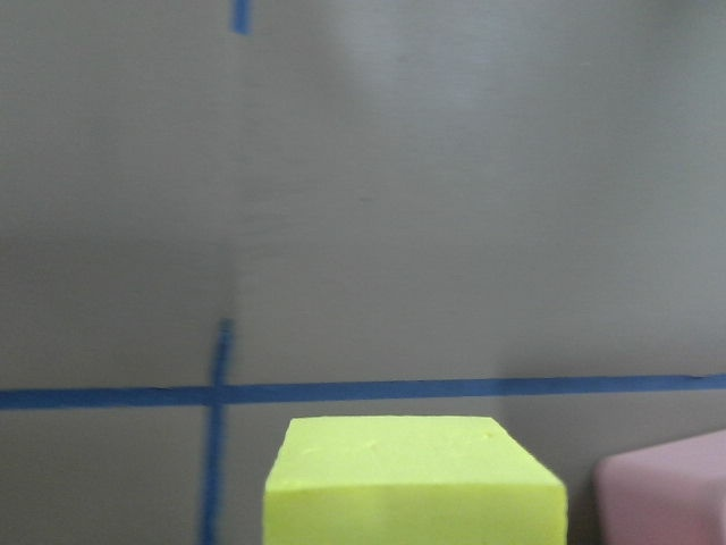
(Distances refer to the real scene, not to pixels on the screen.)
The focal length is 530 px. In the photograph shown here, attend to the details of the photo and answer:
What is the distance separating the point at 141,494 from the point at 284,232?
144 millimetres

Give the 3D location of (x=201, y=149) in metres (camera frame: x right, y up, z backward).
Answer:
(-0.085, 0.066, -0.276)

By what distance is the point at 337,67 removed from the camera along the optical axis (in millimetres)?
300

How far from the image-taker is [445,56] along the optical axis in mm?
315

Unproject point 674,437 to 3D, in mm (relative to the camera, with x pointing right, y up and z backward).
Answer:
(183, -95, -309)

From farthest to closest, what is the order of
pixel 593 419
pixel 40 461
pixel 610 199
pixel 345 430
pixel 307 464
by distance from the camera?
pixel 610 199 → pixel 593 419 → pixel 40 461 → pixel 345 430 → pixel 307 464

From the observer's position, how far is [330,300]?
0.279 m

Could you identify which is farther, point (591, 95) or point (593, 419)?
point (591, 95)

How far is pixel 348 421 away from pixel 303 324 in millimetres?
131

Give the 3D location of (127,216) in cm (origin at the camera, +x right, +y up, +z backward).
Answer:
(-11.8, 3.0, -26.4)

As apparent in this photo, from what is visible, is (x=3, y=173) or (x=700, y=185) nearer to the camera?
(x=3, y=173)

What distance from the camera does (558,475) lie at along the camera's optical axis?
290 mm

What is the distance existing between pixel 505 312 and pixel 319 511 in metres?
0.217

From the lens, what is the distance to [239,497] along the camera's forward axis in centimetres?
25.5

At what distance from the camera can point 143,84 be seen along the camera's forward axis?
275 mm

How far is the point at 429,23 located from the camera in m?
0.315

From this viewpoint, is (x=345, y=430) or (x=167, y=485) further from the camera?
(x=167, y=485)

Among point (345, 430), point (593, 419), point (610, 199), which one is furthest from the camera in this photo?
point (610, 199)

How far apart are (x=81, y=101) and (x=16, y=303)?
0.346ft

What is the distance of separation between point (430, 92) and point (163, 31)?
0.150 m

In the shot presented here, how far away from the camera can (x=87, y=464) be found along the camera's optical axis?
244 millimetres

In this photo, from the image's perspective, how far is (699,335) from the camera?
0.323m

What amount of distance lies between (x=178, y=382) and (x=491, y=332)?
0.167 metres
